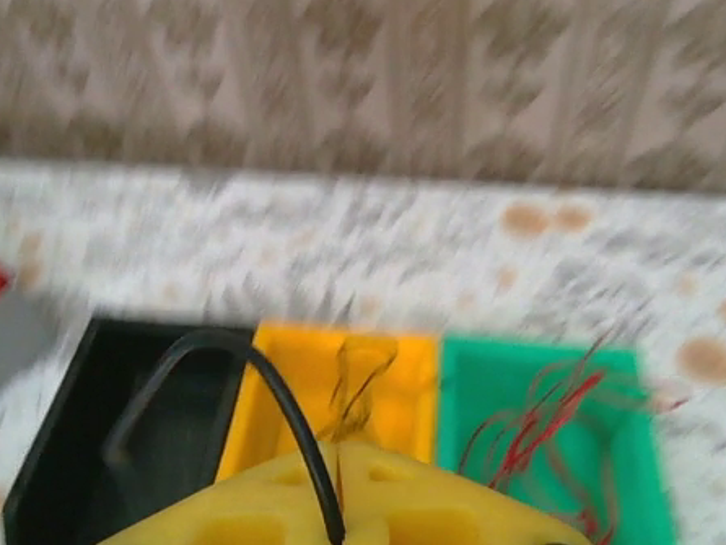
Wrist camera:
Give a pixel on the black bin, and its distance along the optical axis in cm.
column 65, row 479, 40.4 cm
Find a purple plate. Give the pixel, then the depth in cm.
No purple plate in view, so I can't say.
